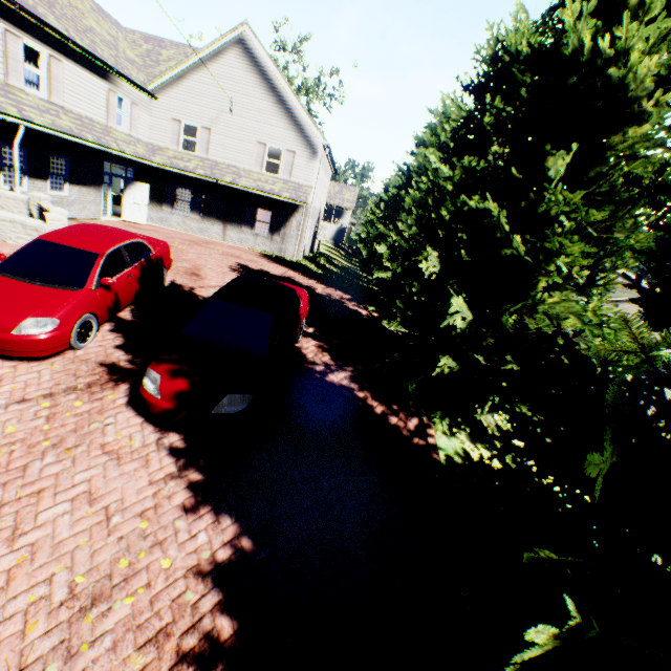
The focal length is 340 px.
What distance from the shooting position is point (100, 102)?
51.4 ft

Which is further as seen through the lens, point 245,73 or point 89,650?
point 245,73

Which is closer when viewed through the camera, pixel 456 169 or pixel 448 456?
pixel 448 456

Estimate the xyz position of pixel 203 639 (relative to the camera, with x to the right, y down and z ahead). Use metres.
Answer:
(-1.30, 2.99, 3.31)

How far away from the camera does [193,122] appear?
19312 millimetres

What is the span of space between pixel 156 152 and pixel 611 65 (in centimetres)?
2136

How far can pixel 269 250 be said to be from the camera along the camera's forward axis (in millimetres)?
21312

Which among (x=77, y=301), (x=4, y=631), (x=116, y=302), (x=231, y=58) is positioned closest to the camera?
(x=4, y=631)

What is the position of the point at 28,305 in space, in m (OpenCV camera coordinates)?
(-5.28, -0.51, 5.78)

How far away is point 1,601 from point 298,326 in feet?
19.1

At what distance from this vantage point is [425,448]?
21.2ft

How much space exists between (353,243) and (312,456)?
77.6 meters

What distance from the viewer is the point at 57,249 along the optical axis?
6.73 meters

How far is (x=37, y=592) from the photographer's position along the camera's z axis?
130 inches

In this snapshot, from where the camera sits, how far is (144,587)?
11.6ft

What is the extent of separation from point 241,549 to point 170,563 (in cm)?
78

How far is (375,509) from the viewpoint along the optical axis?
16.5 feet

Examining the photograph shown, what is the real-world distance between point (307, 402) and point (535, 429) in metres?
4.21

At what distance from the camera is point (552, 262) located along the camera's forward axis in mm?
6398

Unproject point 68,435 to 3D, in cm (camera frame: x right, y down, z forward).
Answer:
(-389, 146, 489)

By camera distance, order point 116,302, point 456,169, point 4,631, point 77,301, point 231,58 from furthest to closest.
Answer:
point 231,58 → point 456,169 → point 116,302 → point 77,301 → point 4,631

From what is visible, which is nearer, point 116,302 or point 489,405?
point 489,405

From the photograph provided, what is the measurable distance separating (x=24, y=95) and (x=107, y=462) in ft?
49.4
